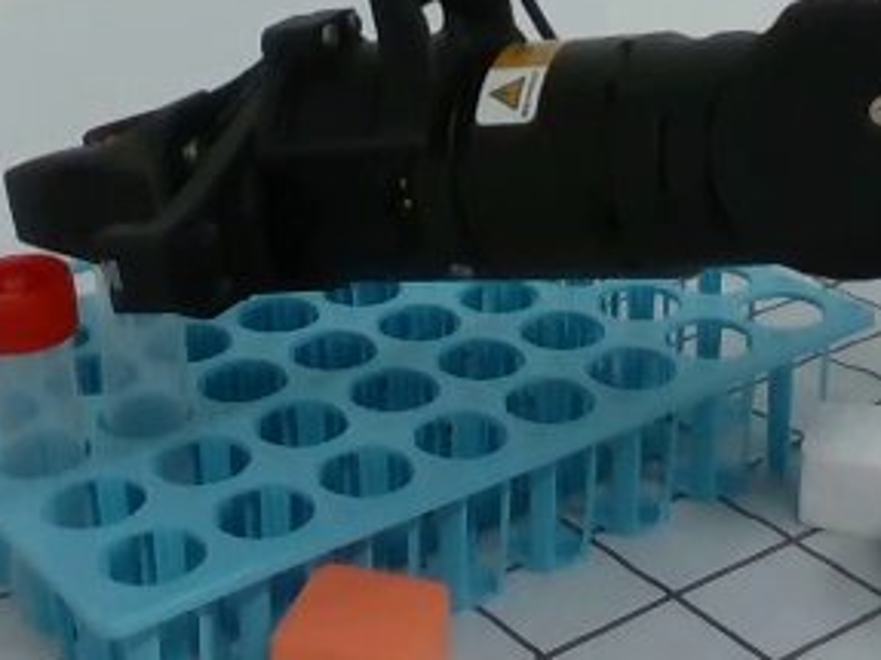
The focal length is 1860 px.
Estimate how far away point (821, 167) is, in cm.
39.8
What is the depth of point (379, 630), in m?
0.469
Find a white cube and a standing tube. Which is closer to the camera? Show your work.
White cube: pixel (857, 468), depth ≈ 58.6 cm
Standing tube: pixel (23, 351), depth ≈ 49.7 cm
Depths: 49.7 < 58.6
Answer: standing tube
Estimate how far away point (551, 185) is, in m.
0.433
